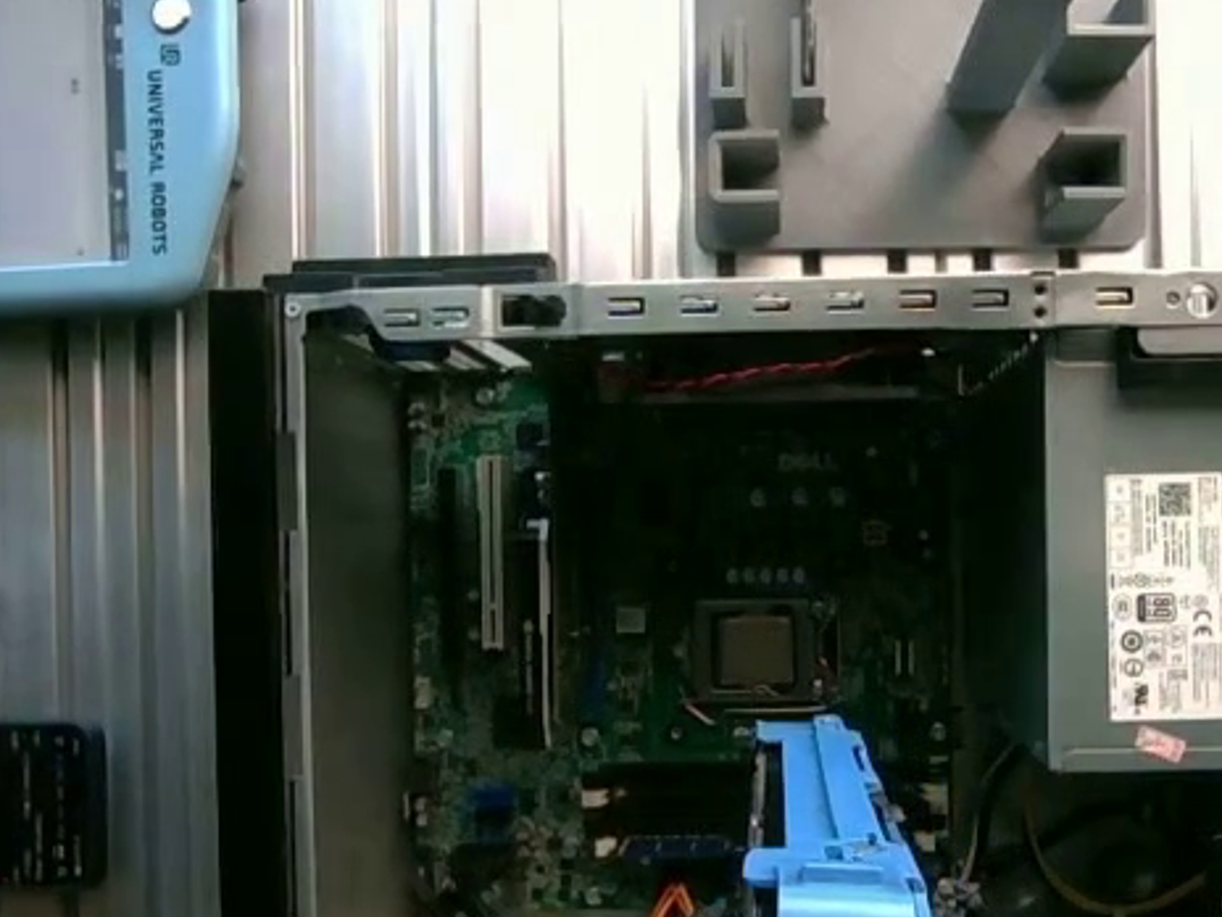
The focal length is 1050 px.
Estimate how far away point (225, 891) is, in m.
0.314
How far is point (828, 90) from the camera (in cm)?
47.4
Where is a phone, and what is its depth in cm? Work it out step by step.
Position in the image: (14, 791)
Endpoints: (15, 723), (15, 886)
Size in the image = 886 - 723 = 163 px
Actual size ≈ 7.6 cm
Distance = focal length × actual size / size in the image = 1050 × 7.6 / 163 = 49.0 cm
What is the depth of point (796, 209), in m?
0.475
